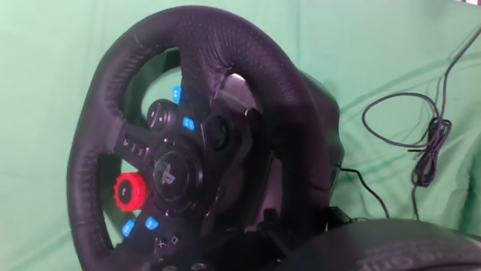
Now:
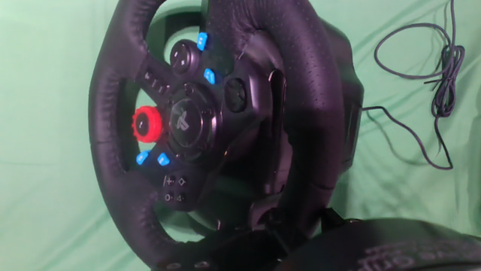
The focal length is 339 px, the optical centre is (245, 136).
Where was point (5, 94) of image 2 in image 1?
out of view
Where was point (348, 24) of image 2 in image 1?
[340, 84]
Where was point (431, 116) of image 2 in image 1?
[410, 183]
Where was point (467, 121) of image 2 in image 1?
[445, 194]
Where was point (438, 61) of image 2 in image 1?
[425, 132]
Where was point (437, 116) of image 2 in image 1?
[415, 184]
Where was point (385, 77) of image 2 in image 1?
[370, 140]
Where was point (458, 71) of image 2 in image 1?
[441, 145]
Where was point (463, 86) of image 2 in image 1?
[445, 160]
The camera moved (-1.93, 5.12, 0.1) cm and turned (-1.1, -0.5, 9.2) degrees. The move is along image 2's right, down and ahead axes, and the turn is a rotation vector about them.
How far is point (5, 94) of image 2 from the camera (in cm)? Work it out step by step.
In image 1: out of view, so can't triangulate
Estimated depth ~ 39.6 cm
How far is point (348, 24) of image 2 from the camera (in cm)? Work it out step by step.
In image 1: (340, 84)
Lens distortion: small
With the camera's turn undone = (340, 84) rotated by (1.1, 0.5, -9.2) degrees = (333, 62)
Parallax in y = 62 - 24 = 38 px
Pixels from centre = 62 - 136 = -74 px
Depth = (focal length * move down - pixels from centre * move ahead) / parallax = (339 * 5.12 - (-74) * 0.1) / 38 = (1735.68 - (-7.4)) / 38 = 1743.08 / 38 = 45.9 cm
